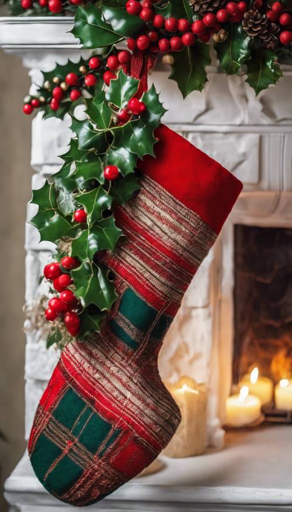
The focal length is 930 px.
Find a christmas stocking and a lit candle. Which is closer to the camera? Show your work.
Christmas stocking: pixel (122, 359), depth: about 105.4 cm
Lit candle: pixel (190, 419), depth: about 122.3 cm
Compare the depths: 105.4 < 122.3
Closer: christmas stocking
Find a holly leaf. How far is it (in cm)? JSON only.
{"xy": [191, 68], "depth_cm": 111.4}
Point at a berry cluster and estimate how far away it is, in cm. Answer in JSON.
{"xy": [65, 296], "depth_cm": 101.4}
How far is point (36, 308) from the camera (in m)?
1.23
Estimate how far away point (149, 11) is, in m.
1.06
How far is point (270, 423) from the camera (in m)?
1.38
